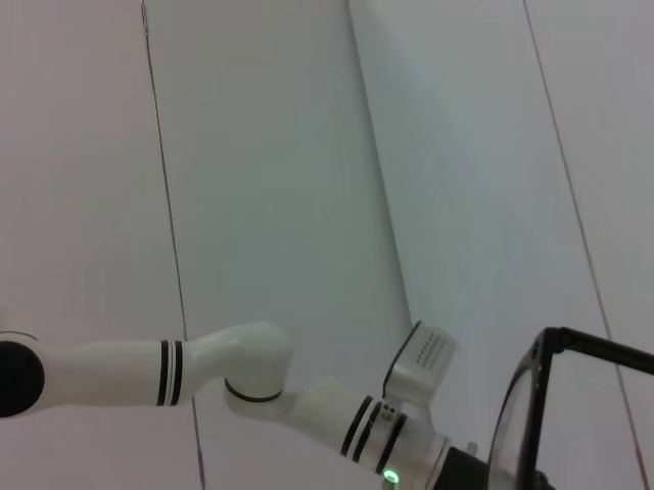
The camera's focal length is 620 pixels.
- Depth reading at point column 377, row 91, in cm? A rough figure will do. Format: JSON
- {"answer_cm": 114}
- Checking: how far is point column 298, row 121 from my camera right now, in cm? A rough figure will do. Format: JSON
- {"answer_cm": 106}
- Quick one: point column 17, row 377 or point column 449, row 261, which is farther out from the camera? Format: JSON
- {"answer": "point column 449, row 261"}
